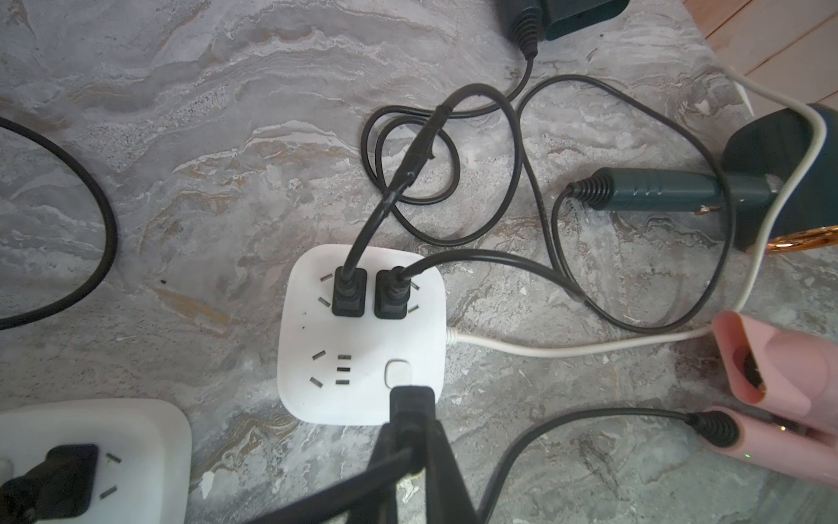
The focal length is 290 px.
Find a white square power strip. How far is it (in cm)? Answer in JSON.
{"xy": [341, 361], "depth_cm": 16.5}
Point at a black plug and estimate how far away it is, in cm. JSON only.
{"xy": [391, 288], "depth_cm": 15.7}
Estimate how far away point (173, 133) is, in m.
0.196
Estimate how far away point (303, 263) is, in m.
0.171
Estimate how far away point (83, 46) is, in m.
0.194
